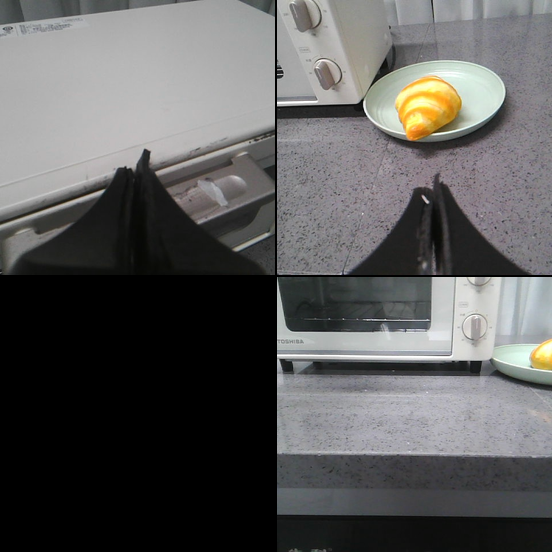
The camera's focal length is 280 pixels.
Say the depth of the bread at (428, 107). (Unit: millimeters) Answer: roughly 313 mm
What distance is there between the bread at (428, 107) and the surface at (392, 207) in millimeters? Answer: roughly 113 mm
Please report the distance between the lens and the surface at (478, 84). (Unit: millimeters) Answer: roughly 421 mm
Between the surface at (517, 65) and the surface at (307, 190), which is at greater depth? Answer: the surface at (517, 65)
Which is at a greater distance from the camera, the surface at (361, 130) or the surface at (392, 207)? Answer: the surface at (361, 130)
